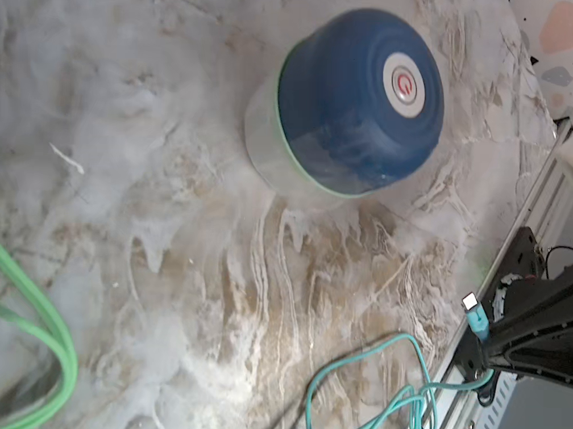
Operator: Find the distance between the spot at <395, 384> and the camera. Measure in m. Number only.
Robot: 0.315
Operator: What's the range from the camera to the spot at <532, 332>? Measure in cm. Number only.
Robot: 18.1
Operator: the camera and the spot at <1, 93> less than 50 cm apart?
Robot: yep
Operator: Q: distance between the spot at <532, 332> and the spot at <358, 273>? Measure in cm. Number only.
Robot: 14.7
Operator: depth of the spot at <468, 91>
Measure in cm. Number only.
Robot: 39.7
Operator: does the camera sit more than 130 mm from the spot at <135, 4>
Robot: yep
